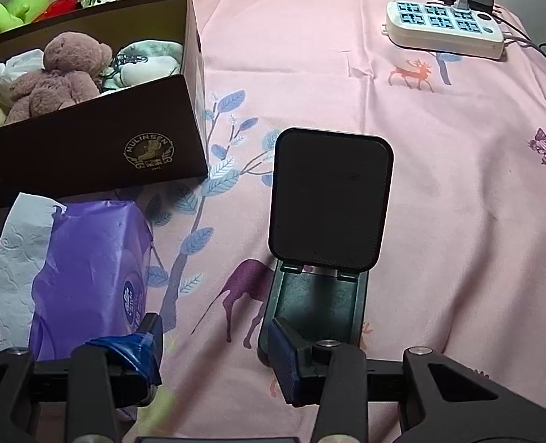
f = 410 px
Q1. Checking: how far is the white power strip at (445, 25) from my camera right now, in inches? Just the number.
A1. 19.8

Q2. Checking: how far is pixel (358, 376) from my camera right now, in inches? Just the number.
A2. 3.2

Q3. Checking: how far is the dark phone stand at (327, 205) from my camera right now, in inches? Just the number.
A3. 10.0

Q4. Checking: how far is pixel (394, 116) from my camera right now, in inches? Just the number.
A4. 17.1

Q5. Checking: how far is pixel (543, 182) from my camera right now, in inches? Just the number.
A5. 14.6

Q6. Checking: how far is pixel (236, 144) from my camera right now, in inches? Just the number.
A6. 16.5

